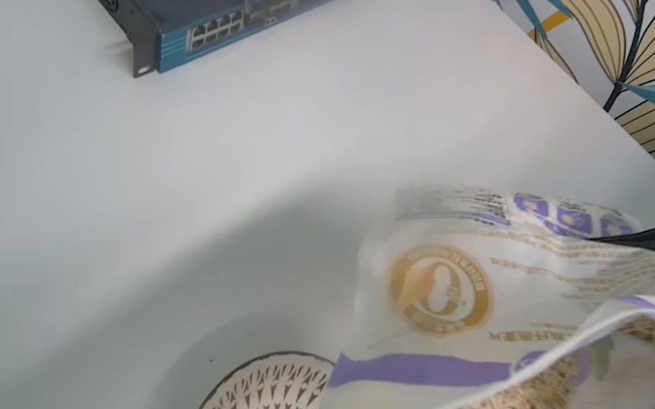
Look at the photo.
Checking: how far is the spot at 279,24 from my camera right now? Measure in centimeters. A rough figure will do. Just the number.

50

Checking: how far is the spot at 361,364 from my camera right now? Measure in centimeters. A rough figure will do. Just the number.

17

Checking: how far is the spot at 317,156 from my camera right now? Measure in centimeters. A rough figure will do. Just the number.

43

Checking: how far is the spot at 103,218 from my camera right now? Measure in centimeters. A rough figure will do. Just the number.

35

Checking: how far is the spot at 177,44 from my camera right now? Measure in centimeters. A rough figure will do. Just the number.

41

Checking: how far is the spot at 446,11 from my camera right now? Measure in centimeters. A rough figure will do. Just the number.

60

